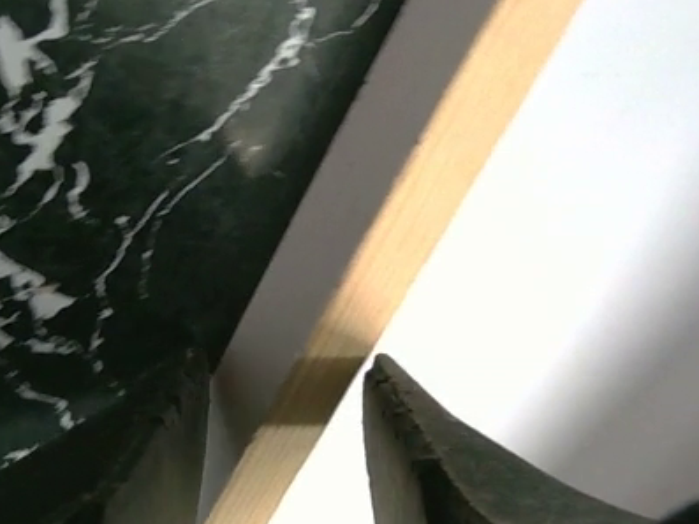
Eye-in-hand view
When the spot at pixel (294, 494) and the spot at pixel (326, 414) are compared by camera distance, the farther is the spot at pixel (294, 494).
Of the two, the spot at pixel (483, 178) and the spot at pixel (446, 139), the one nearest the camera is the spot at pixel (446, 139).
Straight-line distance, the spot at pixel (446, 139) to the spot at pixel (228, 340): 59 millimeters.
